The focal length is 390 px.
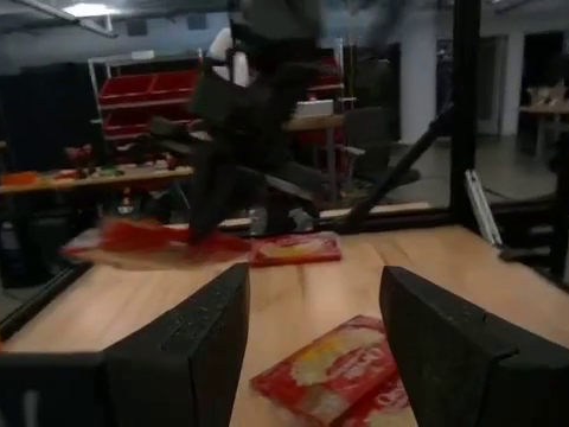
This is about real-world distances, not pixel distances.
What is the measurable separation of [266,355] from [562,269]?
2.238 ft

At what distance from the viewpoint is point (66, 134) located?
4085 millimetres

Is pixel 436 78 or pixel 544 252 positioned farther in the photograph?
pixel 436 78

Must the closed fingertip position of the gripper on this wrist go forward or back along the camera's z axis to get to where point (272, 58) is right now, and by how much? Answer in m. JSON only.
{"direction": "forward", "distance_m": 0.207}

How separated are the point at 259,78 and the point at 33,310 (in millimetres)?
487

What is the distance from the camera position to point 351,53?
468.9 cm

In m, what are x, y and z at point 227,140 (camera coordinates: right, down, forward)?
(-0.051, -0.064, 0.338)

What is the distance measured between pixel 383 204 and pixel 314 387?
0.604 m

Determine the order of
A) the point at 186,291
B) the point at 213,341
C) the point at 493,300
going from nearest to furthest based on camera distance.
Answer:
the point at 213,341 → the point at 493,300 → the point at 186,291

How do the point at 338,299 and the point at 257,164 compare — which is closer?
the point at 257,164

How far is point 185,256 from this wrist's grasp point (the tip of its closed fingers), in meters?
0.247

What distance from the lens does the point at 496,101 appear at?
15.943 ft

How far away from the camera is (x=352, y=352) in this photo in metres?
0.387

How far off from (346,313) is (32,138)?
458.0cm

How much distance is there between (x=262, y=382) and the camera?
0.369 m

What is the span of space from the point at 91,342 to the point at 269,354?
0.230 m

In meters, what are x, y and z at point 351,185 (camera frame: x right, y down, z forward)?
(0.598, -0.249, 3.441)

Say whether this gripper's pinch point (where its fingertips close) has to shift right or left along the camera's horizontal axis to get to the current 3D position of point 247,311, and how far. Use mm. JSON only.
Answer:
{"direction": "left", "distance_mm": 20}

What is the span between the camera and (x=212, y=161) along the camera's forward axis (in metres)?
0.342

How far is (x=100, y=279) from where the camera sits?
0.670m

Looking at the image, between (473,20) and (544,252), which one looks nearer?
(473,20)

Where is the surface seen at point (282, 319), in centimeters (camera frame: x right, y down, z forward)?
(-0.2, 13.6, 49.2)

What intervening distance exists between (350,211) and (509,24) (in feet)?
17.109

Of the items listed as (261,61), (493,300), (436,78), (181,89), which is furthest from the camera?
(436,78)

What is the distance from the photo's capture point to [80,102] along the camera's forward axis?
413.3 centimetres

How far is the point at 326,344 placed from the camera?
41.0 cm

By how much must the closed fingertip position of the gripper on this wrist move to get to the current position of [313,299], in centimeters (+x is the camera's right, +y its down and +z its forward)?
(3.0, 10.1, 42.9)
